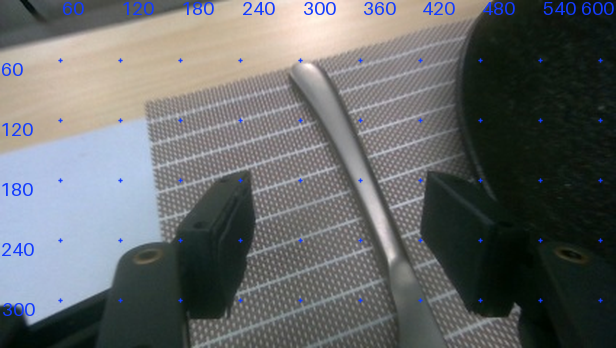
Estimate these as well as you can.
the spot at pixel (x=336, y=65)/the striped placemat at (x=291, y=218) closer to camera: striped placemat at (x=291, y=218)
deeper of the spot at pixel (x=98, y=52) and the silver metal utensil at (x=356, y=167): spot at pixel (x=98, y=52)
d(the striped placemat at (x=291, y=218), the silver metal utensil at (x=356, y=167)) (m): 0.036
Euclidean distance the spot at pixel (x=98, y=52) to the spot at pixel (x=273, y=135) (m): 0.134
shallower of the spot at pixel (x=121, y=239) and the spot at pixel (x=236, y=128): spot at pixel (x=121, y=239)
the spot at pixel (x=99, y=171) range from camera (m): 0.139
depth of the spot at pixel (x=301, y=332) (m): 0.112
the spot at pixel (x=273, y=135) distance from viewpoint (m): 0.146
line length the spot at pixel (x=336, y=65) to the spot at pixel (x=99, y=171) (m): 0.122
